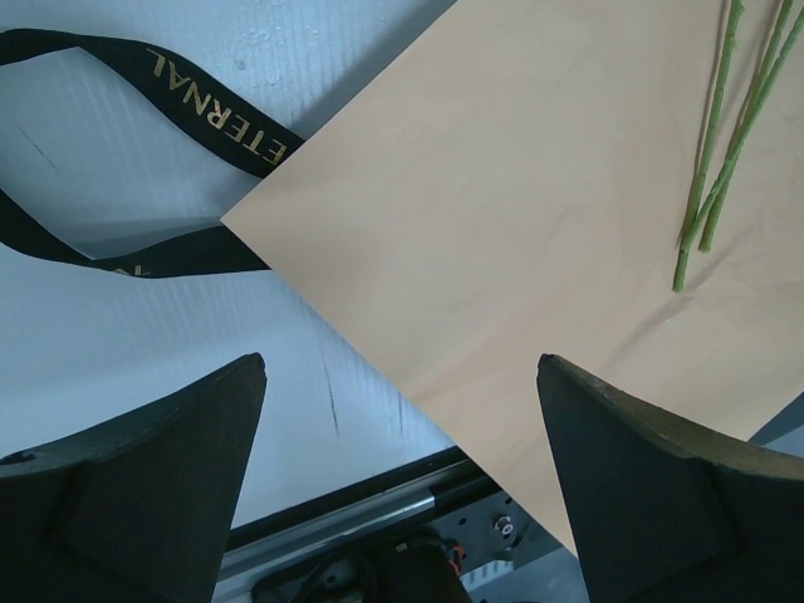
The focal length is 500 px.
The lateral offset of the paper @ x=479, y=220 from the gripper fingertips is 40 millimetres to the right.
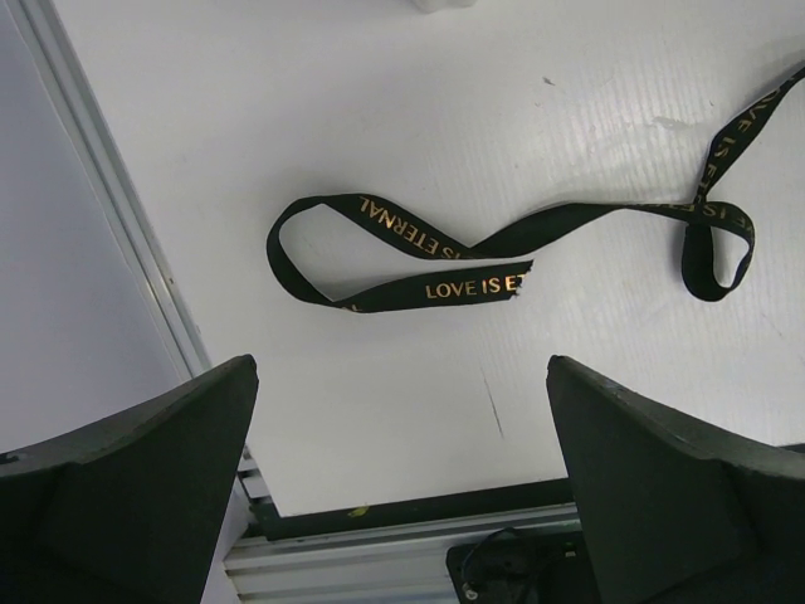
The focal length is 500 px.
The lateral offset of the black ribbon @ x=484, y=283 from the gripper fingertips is 54 millimetres to the right.
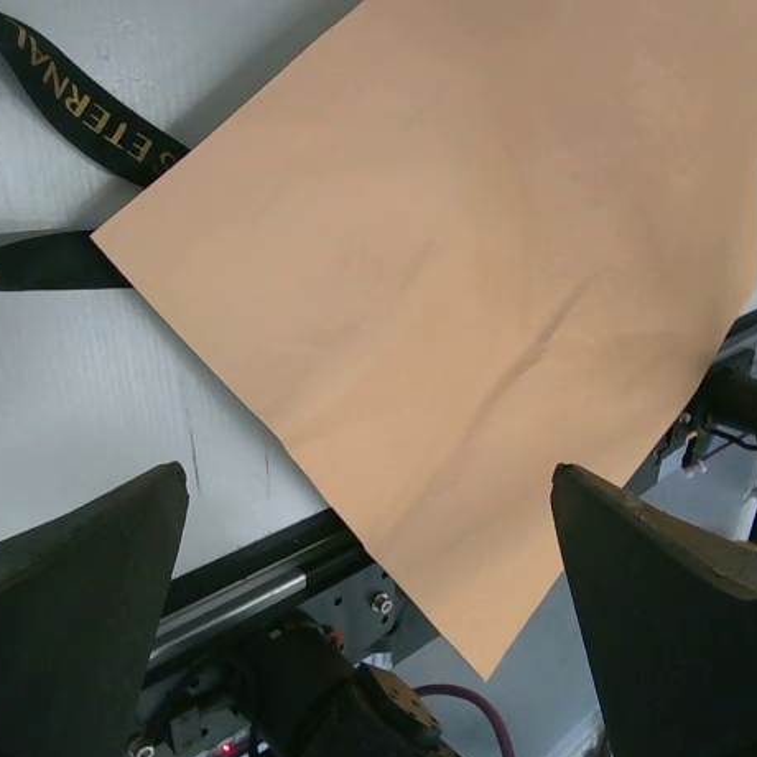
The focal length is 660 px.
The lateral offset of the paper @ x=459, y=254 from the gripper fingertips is 53 millimetres to the right.
